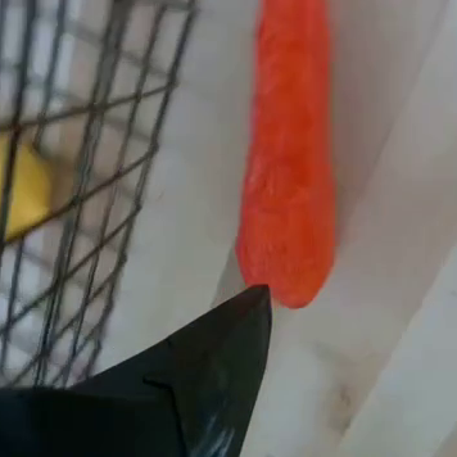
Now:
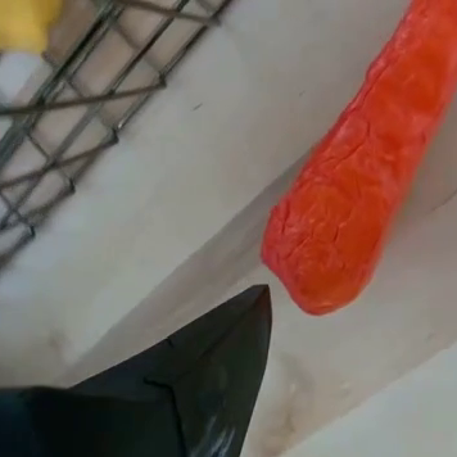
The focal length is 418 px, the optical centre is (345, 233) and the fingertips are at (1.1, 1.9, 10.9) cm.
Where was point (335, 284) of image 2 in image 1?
[300, 281]
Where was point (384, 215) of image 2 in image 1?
[310, 214]
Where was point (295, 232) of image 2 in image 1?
[257, 256]
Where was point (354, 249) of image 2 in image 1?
[302, 251]
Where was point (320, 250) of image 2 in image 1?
[279, 261]
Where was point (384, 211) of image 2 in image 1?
[309, 211]
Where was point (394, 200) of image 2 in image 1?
[312, 201]
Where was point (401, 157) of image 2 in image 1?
[303, 168]
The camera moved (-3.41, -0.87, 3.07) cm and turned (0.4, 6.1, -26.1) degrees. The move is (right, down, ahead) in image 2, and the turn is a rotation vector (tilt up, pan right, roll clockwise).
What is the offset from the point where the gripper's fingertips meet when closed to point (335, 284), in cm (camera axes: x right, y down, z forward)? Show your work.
In image 1: (300, 281)
Lens distortion: small
With the camera's turn undone = (300, 281) rotated by (-0.4, -6.1, 26.1) degrees = (238, 250)
Disparity in x = 238 − 335 = -97 px
Pixels from centre = 238 − 345 = -107 px
Depth = (focal length × move right − pixels from centre × move ahead) / disparity = (418 × (-3.41) − (-107) × 3.07) / (-97) = (-1425.38 − (-328.49)) / (-97) = -1096.89 / (-97) = 11.3 cm
Right of the camera = (x − centre x) × depth / focal length = (335 − 345) × 11.3 / 418 = -0.3 cm
Down from the camera = (y − centre y) × depth / focal length = (284 − 233) × 11.3 / 418 = 1.4 cm
From the fingertips = (right, down, depth) − fingertips = (-0.3, 1.4, 11.3) − (1.1, 1.9, 10.9) = (-1.4, -0.5, 0.4) cm
Would closing now pinch that exact spot? maybe
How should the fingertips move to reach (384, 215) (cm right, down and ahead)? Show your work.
In image 1: (310, 214)
Lens distortion: small
With the camera's turn undone = (310, 214) rotated by (-0.4, -6.1, 26.1) degrees = (278, 193)
Disparity in x = 278 − 384 = -106 px
Pixels from centre = 278 − 345 = -67 px
Depth = (focal length × move right − pixels from centre × move ahead) / disparity = (418 × (-3.41) − (-67) × 3.07) / (-106) = (-1425.38 − (-205.69)) / (-106) = -1219.69 / (-106) = 11.5 cm
Right of the camera = (x − centre x) × depth / focal length = (384 − 345) × 11.5 / 418 = 1.1 cm
Down from the camera = (y − centre y) × depth / focal length = (215 − 233) × 11.5 / 418 = -0.5 cm
From the fingertips = (right, down, depth) − fingertips = (1.1, -0.5, 11.5) − (1.1, 1.9, 10.9) = (0.0, -2.4, 0.6) cm
Would closing now pinch that exact spot? no
